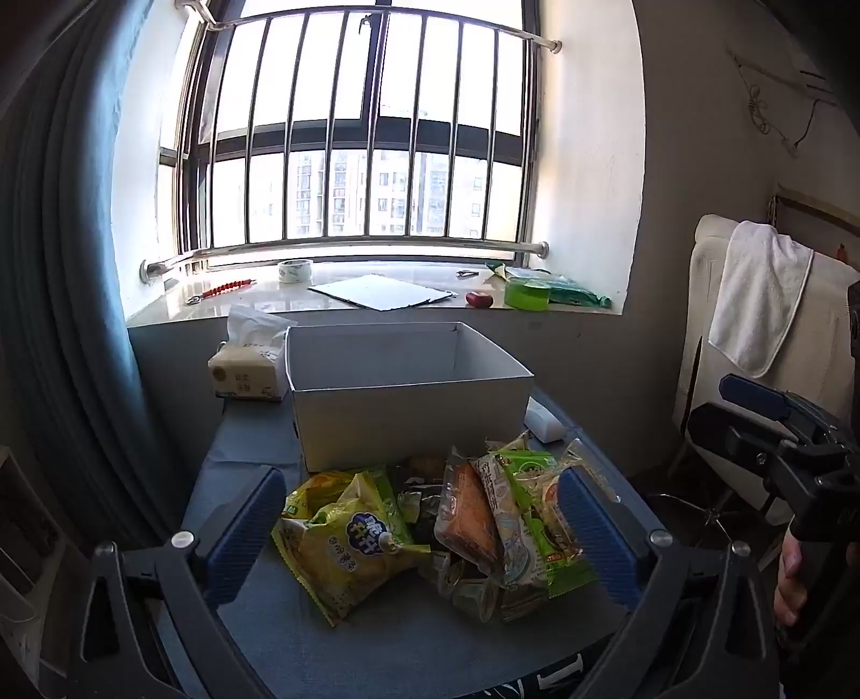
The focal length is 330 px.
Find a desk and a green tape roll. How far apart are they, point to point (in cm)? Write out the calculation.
Desk: pixel (387, 635), depth ≈ 21.5 cm
Green tape roll: pixel (527, 295), depth ≈ 65.6 cm
Difference across the image ≈ 45.7 cm
Depth difference = 65.6 - 21.5 = 44.1 cm
Distance = sqrt(difference across the image^2 + depth difference^2) = sqrt(45.7^2 + 44.1^2) = 63.5 cm
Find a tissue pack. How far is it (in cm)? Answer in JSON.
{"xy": [248, 371], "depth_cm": 48.5}
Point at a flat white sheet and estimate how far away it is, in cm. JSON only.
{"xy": [382, 292], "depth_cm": 69.2}
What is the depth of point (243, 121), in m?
0.700
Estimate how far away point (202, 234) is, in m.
0.836
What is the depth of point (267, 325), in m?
0.537
